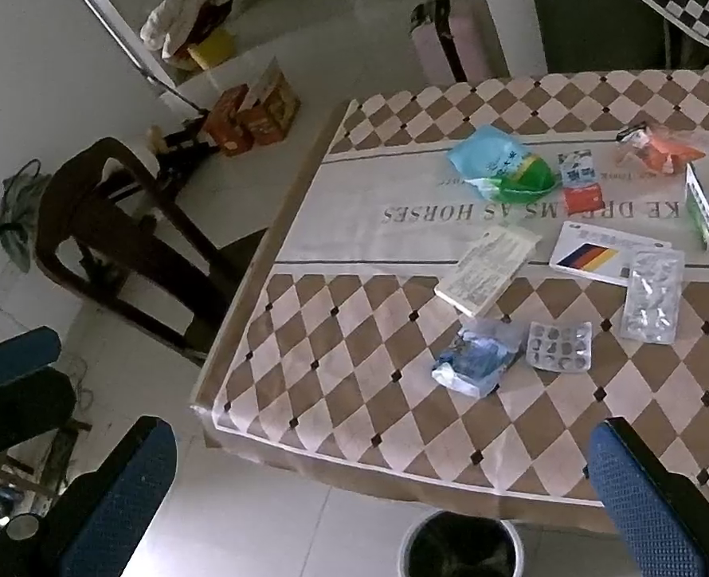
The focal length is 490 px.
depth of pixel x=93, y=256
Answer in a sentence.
Looking through the camera, pixel x=93, y=256 is about 7.3 ft away.

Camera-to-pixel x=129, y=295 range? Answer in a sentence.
The range from the camera to pixel x=129, y=295 is 7.6 ft.

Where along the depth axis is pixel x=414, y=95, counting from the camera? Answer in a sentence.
The distance from the camera to pixel x=414, y=95 comes out to 3.0 ft.

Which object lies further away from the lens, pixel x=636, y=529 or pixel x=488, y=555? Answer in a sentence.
Between pixel x=636, y=529 and pixel x=488, y=555, the more distant from the lens is pixel x=488, y=555.

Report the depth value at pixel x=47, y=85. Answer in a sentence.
From where the picture was taken, pixel x=47, y=85 is about 6.7 ft away.

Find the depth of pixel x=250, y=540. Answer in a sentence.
The distance from the camera to pixel x=250, y=540 is 4.4 ft.

